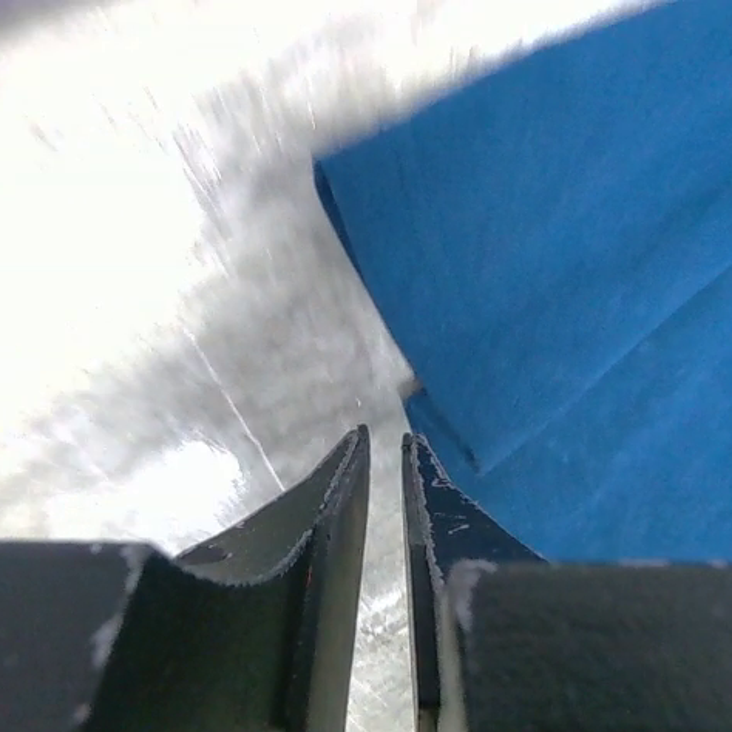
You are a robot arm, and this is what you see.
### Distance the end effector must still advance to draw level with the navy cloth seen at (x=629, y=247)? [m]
0.073 metres

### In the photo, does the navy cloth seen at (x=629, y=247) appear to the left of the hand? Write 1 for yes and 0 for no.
0

